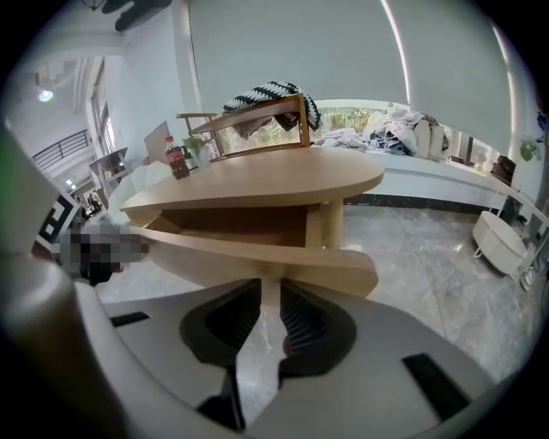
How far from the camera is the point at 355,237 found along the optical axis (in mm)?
644

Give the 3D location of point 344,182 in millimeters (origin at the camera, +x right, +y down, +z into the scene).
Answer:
(86, -43, 139)

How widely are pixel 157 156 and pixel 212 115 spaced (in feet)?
3.47

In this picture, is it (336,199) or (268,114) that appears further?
(268,114)

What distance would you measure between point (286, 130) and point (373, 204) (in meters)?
0.84

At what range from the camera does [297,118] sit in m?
0.70

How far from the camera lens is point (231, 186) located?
19.3 centimetres

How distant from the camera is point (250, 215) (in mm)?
298

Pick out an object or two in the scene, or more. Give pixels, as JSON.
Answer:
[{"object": "long sill", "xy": [429, 167]}]

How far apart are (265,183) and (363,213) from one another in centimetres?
90.2

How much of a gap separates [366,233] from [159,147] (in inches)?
83.33

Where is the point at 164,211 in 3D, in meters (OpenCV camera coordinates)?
(-0.265, -0.017, 0.265)

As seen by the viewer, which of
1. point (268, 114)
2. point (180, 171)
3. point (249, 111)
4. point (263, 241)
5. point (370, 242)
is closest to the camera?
point (263, 241)

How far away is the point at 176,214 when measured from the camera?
0.962 ft

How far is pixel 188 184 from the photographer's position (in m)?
0.29

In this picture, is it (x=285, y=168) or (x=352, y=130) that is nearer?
(x=285, y=168)

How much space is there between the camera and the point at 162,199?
0.758 ft

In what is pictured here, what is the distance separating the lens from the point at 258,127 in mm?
810
